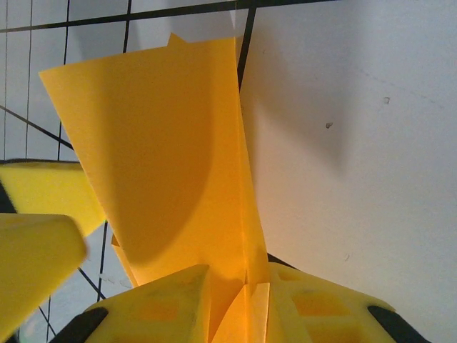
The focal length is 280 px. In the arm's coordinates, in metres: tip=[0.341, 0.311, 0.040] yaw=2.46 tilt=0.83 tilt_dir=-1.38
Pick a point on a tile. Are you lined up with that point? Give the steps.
Tile: pixel (46, 11)
Where the gripper would land if it went straight down: (277, 260)
Error right in the image ≈ -0.239 m
Error up in the image ≈ 0.200 m
Image right, in the arm's axes = (cos(yaw), sin(yaw)) = (cos(2.46), sin(2.46)) = (-0.777, 0.630)
Image up, in the arm's axes = (-sin(yaw), cos(yaw)) = (-0.630, -0.777)
Move = error right × image right + error up × image up = -0.239 × (-0.777, 0.630) + 0.200 × (-0.630, -0.777) = (0.060, -0.306) m
New position = tip + move = (0.341, 0.311) + (0.060, -0.306) = (0.401, 0.005) m
Length of the move = √(0.060² + (-0.306)²) = 0.312 m
Lined up (within 0.02 m)? 0.312 ≥ 0.02, so no
